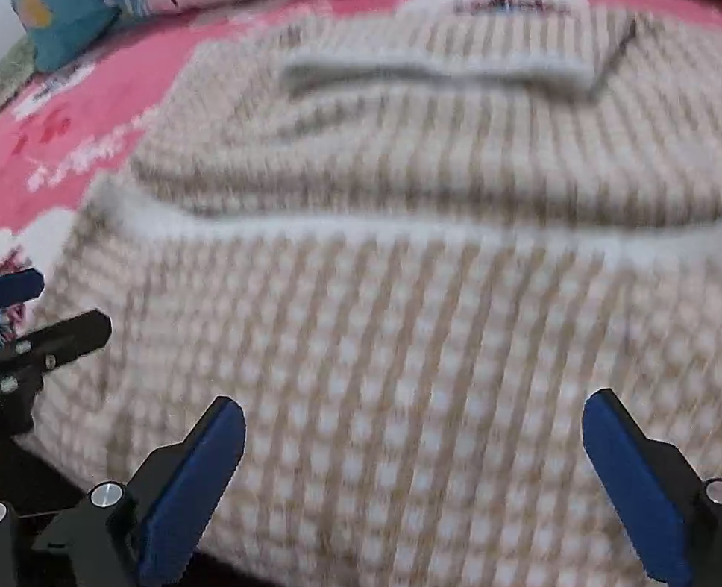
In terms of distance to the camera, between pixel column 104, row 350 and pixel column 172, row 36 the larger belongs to pixel column 172, row 36.
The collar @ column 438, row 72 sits 238 millimetres from the camera.
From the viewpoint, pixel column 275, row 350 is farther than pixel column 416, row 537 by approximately 41 millimetres.
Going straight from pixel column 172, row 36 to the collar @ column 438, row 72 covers 539 millimetres.
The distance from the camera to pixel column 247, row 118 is 278 millimetres.
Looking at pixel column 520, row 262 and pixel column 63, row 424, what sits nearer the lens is pixel column 520, row 262.
